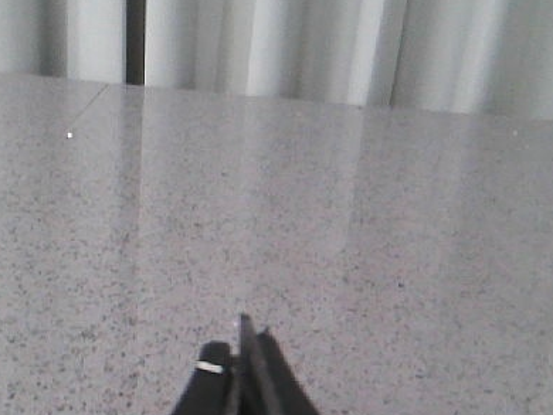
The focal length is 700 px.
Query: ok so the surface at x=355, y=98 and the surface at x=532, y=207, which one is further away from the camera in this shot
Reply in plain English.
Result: Probably the surface at x=355, y=98.
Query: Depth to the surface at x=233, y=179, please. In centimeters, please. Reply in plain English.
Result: Its depth is about 49.7 cm.
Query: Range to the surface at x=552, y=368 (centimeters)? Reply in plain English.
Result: About 31.9 cm from the camera.
